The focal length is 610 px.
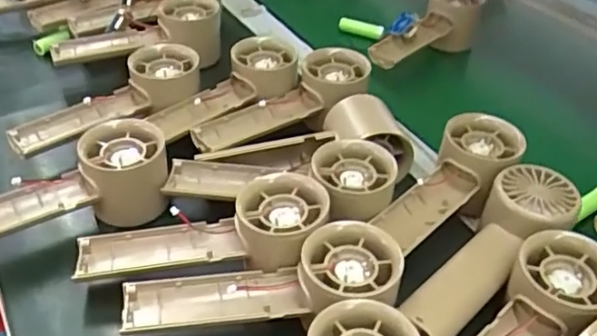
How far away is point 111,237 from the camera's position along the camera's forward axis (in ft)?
1.270

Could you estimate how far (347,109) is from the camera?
0.478 m

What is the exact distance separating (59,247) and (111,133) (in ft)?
0.290

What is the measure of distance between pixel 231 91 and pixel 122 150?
124 mm

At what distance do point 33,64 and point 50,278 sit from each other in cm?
27.6

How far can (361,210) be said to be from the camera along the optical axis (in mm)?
392

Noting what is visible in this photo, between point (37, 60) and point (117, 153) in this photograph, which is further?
point (37, 60)

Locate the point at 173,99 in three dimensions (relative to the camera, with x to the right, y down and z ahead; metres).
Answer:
(-0.101, -0.055, 0.491)

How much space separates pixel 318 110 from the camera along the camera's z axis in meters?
0.498

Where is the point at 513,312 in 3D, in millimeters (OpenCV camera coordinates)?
(123, 83, 349)

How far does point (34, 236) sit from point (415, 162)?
0.291 meters

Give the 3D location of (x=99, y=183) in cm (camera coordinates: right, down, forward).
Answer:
(-13.2, 1.1, 40.4)

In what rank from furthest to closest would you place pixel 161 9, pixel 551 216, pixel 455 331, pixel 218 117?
pixel 161 9 > pixel 218 117 > pixel 551 216 > pixel 455 331

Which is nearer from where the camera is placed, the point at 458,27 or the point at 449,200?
the point at 449,200

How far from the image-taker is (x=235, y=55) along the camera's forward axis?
0.510 metres

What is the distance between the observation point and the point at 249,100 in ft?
1.643

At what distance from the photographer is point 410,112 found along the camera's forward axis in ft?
2.299

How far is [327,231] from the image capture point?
0.359 meters

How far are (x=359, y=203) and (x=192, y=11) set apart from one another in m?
0.293

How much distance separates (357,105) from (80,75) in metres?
0.281

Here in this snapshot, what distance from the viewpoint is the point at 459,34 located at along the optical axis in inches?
25.31

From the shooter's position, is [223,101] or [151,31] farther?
[151,31]

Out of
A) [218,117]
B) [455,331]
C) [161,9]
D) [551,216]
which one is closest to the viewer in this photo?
[455,331]
